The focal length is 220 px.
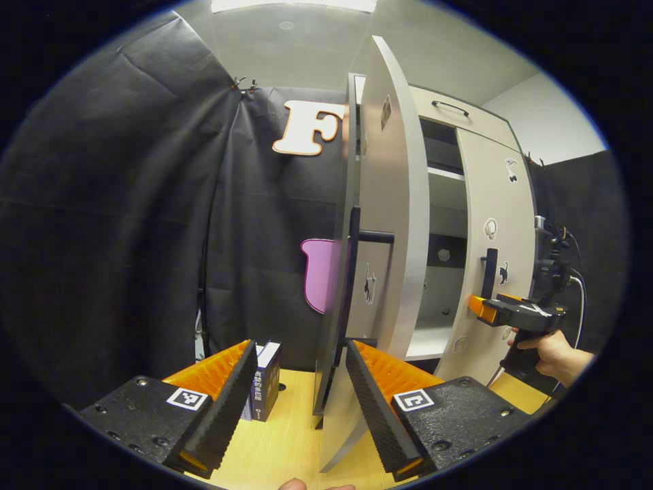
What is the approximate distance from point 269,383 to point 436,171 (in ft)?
2.305

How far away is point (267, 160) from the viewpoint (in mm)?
723

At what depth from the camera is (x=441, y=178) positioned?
44.8 cm

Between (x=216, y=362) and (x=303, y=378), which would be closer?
(x=216, y=362)

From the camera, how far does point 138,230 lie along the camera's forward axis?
37.3 centimetres

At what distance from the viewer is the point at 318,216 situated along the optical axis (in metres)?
0.743

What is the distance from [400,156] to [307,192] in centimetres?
61.6

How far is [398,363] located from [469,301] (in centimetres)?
38.5

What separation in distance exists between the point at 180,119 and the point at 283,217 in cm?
50.3

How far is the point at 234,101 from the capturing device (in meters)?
0.646

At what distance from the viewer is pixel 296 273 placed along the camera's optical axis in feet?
2.423

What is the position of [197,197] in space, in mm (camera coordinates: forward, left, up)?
(578, 398, 171)

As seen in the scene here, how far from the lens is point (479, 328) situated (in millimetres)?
383

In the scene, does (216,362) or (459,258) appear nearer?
(216,362)

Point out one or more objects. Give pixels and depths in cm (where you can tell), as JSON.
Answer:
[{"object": "wooden table", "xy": [291, 435]}, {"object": "small dark box", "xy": [267, 378], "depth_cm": 41.0}]

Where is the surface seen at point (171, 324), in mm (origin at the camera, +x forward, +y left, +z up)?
(507, 478, -286)

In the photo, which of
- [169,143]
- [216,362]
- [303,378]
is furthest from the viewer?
[303,378]

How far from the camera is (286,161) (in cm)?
72.9
